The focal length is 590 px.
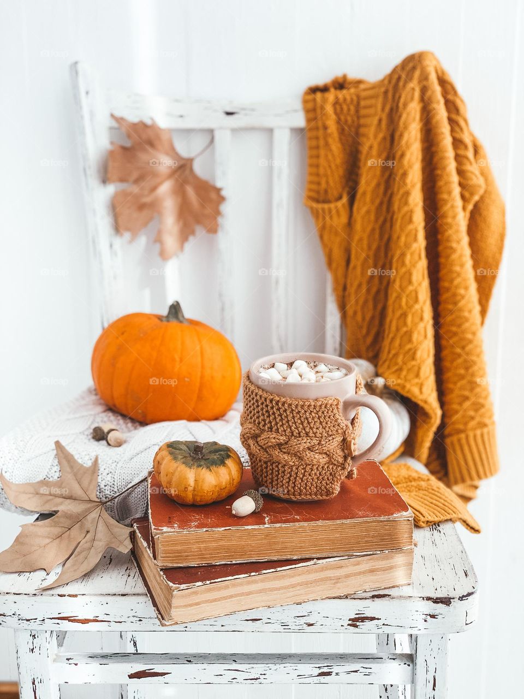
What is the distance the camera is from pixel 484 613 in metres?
1.17

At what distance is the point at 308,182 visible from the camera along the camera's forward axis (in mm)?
1021

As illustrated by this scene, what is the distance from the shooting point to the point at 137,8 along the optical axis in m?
1.01

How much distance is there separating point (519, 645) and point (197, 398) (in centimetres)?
87

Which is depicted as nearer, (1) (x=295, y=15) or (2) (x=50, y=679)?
(2) (x=50, y=679)

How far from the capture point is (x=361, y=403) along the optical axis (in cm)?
52

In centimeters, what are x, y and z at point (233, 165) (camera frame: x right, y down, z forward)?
(-5, -33, 105)

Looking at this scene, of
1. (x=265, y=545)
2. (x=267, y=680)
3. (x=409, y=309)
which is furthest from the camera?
(x=409, y=309)

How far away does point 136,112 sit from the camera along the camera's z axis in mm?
1009

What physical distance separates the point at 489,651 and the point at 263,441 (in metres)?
0.96

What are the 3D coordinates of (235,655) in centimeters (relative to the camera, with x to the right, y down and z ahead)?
(-3, 31, 59)

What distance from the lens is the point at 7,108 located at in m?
1.07

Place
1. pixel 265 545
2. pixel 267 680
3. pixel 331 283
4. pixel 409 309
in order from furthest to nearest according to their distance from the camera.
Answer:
1. pixel 331 283
2. pixel 409 309
3. pixel 267 680
4. pixel 265 545

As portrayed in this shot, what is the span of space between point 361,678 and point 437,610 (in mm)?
140

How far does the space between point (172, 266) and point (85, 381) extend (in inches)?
11.9

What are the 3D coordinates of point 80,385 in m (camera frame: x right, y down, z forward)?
(-0.37, 0.07, 1.18)

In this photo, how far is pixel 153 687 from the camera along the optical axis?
1.11 m

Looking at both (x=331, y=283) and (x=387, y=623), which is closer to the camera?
(x=387, y=623)

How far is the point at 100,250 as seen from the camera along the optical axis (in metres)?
1.04

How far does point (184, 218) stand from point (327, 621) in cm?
75

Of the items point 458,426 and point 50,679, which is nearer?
point 50,679

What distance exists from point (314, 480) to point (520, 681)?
99cm

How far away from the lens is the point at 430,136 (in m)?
0.92
